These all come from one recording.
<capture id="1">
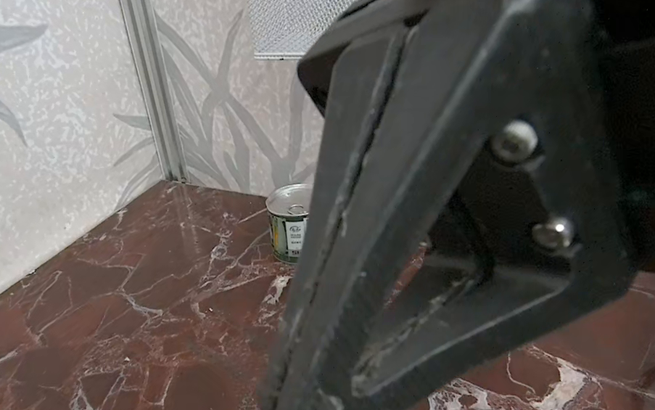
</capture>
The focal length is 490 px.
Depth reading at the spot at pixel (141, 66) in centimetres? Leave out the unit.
80.2

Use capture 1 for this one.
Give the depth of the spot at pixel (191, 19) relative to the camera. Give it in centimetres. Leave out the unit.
76.3

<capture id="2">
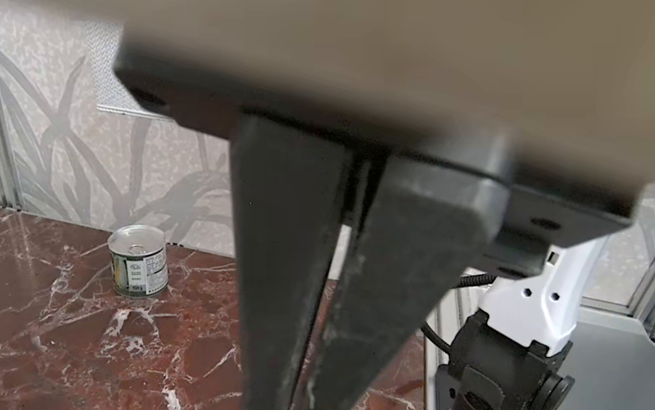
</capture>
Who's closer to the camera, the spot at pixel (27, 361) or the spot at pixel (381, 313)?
spot at pixel (381, 313)

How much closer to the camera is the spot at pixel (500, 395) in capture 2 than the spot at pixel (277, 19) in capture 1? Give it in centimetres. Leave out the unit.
24.6

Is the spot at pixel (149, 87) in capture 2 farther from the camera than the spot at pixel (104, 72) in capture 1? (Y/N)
N

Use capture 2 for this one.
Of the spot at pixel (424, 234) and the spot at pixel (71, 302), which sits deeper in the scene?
spot at pixel (71, 302)

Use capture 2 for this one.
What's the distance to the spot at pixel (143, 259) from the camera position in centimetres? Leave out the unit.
59.6

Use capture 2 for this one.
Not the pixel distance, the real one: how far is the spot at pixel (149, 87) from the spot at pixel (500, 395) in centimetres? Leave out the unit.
39.3

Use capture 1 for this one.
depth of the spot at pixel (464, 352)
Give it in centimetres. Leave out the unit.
10.0

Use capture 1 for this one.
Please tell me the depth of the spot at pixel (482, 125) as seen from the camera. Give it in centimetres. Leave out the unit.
8.9

